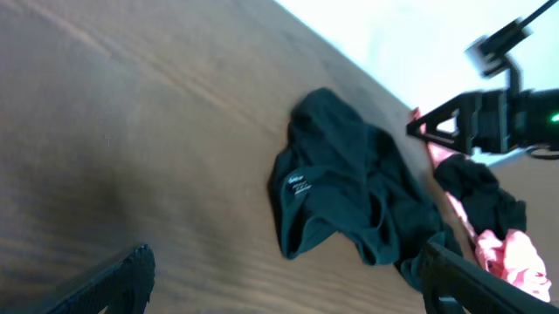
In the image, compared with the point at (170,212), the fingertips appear lower.
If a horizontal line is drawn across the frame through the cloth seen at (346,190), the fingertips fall below it.
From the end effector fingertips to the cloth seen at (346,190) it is 10.4 inches.
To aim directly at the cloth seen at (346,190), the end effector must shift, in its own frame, down.
